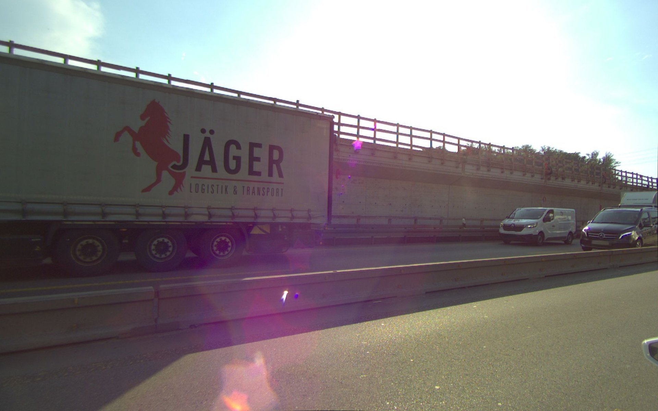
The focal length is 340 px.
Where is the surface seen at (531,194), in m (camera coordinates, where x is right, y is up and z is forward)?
(16.69, 1.06, 28.19)

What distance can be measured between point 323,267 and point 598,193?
123 ft

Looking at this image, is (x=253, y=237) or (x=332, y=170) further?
(x=332, y=170)

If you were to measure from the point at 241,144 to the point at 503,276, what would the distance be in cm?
664

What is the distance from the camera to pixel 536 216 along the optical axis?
16960mm

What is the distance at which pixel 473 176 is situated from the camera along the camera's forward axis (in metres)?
23.0

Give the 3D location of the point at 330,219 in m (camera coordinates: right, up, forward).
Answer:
(-0.02, -0.30, 9.58)

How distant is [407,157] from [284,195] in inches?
493

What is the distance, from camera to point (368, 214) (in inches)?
693

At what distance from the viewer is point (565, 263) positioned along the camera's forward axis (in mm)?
8885

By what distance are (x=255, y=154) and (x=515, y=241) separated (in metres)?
14.3

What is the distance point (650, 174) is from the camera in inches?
1564

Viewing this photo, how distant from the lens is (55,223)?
689 cm

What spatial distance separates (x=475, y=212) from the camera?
961 inches

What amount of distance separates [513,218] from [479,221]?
5158mm

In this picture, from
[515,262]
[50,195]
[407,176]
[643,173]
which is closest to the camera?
[50,195]

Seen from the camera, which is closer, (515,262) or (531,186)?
(515,262)

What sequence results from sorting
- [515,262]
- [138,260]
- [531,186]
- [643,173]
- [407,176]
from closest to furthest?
[515,262] < [138,260] < [407,176] < [531,186] < [643,173]

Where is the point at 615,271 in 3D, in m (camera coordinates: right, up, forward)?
(7.20, -1.56, 8.56)

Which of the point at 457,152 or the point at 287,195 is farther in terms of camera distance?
the point at 457,152

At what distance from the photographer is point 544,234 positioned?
17.3 m

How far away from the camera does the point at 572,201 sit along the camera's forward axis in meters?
31.9

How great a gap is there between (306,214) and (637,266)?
9.38 metres
